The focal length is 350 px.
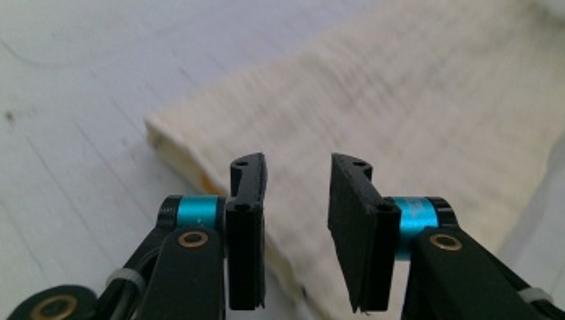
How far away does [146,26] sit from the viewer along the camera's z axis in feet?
0.659

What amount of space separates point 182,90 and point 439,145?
5.35 inches

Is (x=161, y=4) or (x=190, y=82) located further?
(x=161, y=4)

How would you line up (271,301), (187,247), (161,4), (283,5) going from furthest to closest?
(283,5)
(161,4)
(271,301)
(187,247)

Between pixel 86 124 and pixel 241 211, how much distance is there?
0.118 m

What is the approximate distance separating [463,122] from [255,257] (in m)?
0.172

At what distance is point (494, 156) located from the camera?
0.626ft

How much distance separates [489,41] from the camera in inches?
10.27

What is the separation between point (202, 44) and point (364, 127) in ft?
0.335

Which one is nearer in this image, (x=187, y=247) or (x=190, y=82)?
(x=187, y=247)

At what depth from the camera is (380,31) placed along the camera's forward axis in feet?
0.792

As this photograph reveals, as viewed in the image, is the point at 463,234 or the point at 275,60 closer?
the point at 463,234

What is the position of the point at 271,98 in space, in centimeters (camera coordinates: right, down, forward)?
(-0.6, -3.2, 18.5)

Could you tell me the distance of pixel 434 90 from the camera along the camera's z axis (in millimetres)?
215

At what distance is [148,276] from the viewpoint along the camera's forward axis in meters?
0.067

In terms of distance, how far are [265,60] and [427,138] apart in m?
0.098

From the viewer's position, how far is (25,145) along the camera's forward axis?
0.466ft

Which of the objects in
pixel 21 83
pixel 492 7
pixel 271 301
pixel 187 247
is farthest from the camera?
pixel 492 7

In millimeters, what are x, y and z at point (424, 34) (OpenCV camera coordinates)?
(98, -86, 250)

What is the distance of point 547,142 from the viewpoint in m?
0.206

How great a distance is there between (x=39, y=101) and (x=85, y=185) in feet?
0.177

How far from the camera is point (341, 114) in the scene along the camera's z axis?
0.617ft

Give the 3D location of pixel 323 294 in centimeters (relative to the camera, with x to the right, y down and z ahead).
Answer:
(1.4, 4.5, 11.7)
